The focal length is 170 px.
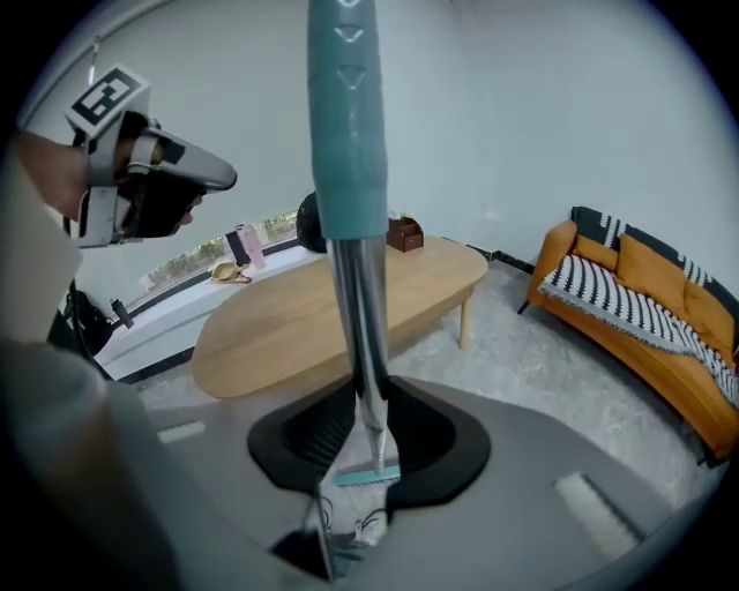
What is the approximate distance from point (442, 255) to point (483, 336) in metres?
0.54

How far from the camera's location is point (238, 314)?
1.521 feet

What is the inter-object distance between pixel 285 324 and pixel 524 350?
3.455ft

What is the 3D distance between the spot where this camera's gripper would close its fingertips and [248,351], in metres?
0.37

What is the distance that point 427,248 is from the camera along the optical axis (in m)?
0.67

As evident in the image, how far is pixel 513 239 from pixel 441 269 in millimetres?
1279

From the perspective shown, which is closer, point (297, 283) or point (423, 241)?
point (297, 283)

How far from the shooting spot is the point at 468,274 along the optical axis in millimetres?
489

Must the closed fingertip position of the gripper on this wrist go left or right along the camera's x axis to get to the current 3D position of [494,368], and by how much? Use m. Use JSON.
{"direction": "right", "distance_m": 0.571}

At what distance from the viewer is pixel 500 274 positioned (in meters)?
1.25

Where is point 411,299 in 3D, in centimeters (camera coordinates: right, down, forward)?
(10.0, 1.7, 42.4)

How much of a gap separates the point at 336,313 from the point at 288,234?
1.06 metres

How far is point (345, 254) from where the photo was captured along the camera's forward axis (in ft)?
0.23

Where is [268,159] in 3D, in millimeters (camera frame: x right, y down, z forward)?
(-596, -774, 782)

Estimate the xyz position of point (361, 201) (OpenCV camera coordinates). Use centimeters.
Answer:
(-0.3, -3.4, 6.1)

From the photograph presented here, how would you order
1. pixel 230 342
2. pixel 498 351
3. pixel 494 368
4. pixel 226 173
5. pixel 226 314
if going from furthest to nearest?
pixel 498 351 → pixel 494 368 → pixel 226 314 → pixel 230 342 → pixel 226 173

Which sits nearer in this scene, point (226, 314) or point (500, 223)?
point (226, 314)

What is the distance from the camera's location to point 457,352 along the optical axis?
2.528 feet

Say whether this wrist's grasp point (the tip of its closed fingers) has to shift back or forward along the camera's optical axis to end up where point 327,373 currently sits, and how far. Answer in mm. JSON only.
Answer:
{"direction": "forward", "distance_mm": 218}

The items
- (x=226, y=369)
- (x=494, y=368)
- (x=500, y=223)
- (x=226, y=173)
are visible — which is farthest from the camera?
(x=500, y=223)

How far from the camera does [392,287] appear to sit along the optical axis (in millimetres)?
476

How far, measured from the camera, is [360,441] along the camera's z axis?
1.744ft

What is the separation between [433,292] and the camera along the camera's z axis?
1.430 feet

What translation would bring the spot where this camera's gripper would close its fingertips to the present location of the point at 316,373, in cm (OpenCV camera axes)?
(-9.8, 10.3, 20.5)

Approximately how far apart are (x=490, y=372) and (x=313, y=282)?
830mm

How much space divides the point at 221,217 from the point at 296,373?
1.09 metres

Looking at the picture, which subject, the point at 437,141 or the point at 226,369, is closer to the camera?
the point at 226,369
